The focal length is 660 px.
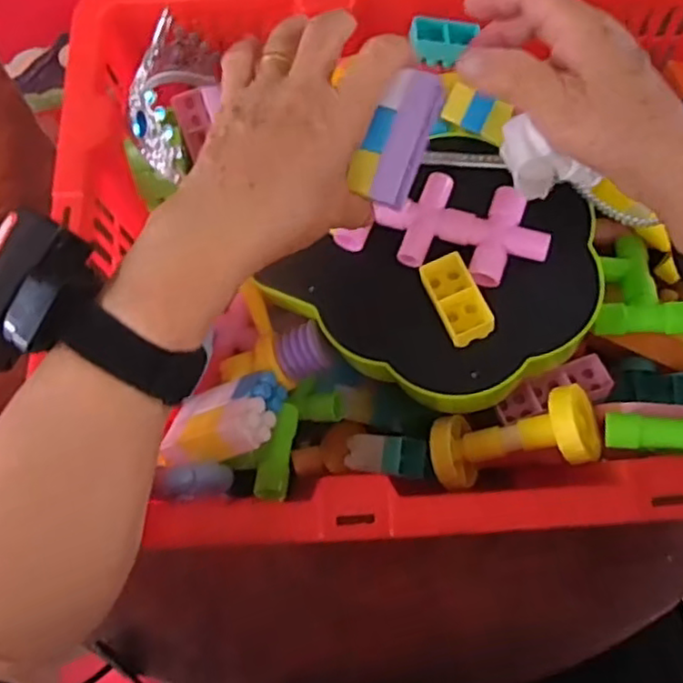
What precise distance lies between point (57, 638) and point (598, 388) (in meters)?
0.322

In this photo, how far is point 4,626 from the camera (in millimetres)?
254

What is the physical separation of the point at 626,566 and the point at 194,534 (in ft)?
1.004

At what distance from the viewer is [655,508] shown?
32.4cm

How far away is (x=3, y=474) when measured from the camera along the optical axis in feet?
0.872

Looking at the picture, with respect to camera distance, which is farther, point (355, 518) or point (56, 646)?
point (355, 518)

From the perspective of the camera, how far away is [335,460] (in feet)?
1.511

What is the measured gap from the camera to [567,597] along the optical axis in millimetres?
455

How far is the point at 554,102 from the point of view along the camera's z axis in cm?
29.6

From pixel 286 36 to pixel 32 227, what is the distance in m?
0.160

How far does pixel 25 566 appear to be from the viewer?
10.14 inches

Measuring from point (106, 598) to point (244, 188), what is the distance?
18.0 centimetres

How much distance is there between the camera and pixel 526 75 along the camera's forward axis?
295 millimetres

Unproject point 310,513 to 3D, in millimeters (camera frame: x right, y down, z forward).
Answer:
(-15, 82, 323)

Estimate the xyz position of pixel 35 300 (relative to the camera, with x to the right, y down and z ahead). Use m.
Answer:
(-0.126, -0.017, 0.274)

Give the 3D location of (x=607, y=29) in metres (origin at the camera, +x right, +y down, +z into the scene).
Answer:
(0.120, -0.141, 0.290)

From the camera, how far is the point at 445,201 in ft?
1.295

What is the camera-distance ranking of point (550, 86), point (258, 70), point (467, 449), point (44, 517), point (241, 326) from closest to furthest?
point (44, 517) < point (550, 86) < point (258, 70) < point (467, 449) < point (241, 326)

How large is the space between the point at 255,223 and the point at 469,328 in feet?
0.472

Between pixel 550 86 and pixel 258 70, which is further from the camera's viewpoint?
pixel 258 70

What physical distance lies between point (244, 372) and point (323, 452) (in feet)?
0.284

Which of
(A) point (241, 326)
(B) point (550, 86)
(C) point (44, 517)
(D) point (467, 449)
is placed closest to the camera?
(C) point (44, 517)
